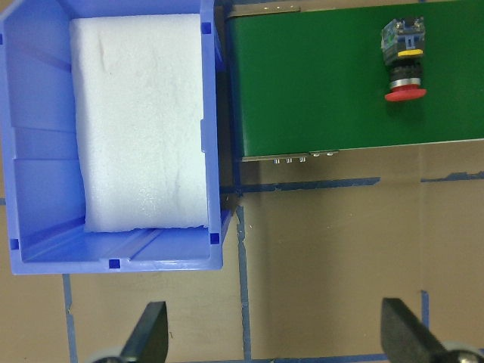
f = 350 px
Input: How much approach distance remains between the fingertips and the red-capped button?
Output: 8.4 inches.
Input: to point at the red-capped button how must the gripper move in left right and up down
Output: Right 5.9 inches; up 6.3 inches.
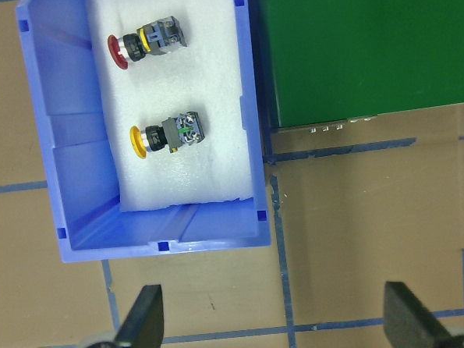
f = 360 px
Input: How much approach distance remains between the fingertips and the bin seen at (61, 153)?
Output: 7.7 inches.
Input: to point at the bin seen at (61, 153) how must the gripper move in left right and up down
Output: Left 7.4 inches; up 1.8 inches.
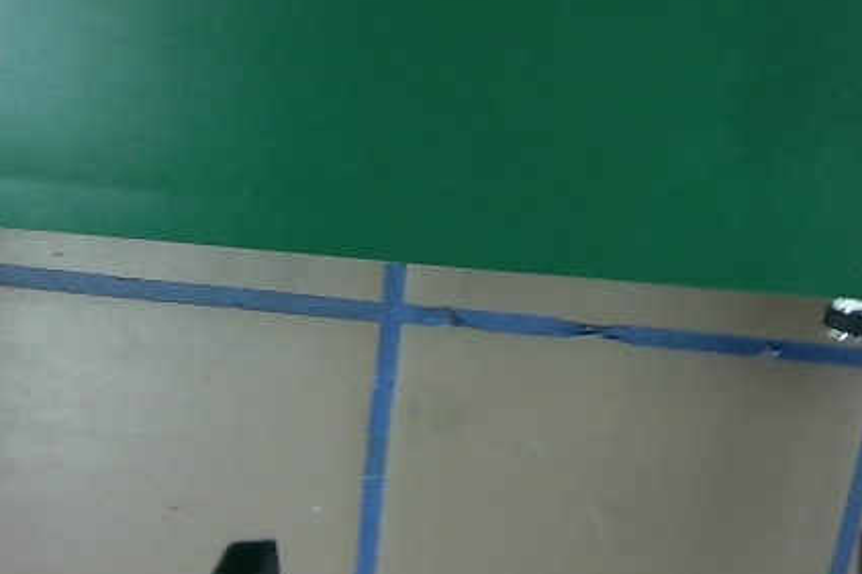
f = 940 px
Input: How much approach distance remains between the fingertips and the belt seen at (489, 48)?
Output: 7.2 inches.
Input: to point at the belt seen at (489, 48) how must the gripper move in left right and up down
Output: Left 0.5 inches; up 3.9 inches.
